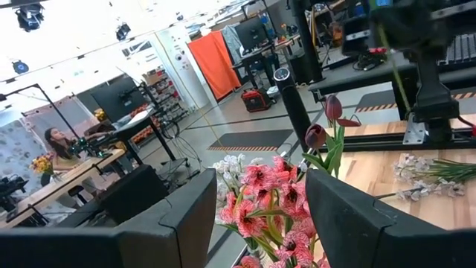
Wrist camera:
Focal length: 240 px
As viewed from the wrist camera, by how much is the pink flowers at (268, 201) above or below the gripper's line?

down by 7.0 centimetres

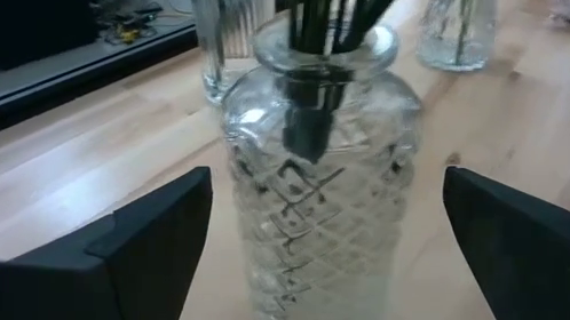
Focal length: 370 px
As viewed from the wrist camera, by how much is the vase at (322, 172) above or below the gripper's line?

up by 0.9 centimetres

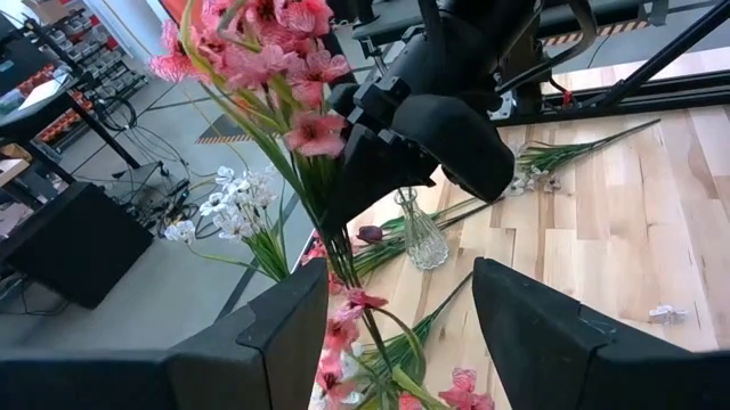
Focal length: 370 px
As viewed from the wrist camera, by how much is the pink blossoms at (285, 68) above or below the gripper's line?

up by 5.8 centimetres

